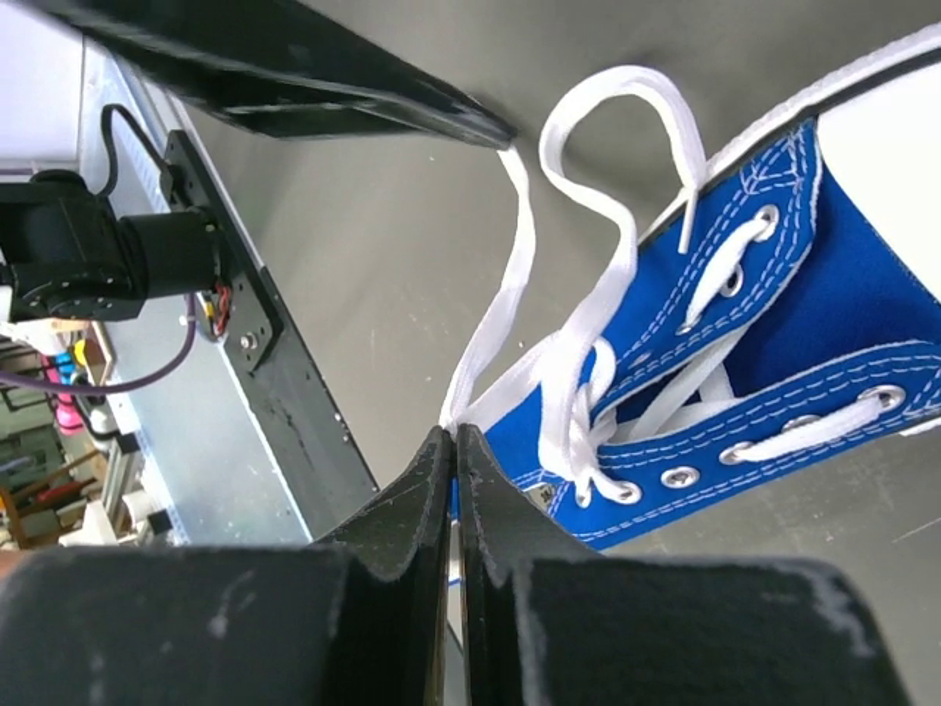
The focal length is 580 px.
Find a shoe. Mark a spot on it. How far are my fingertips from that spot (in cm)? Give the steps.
Where the fingertips would meet: pixel (455, 436), depth ≈ 14.9 cm
Shoe: pixel (740, 349), depth ≈ 15.8 cm
Ahead = object depth - fingertip depth = 15.8 - 14.9 = 0.9 cm
Right of the fingertips ≈ 7.8 cm
Down from the fingertips ≈ -2.2 cm
Distance = sqrt(ahead^2 + right^2 + down^2) = sqrt(0.9^2 + 7.8^2 + (-2.2)^2) = 8.2 cm
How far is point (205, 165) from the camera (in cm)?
45.4
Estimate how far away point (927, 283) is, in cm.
12.2
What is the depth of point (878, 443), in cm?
17.3
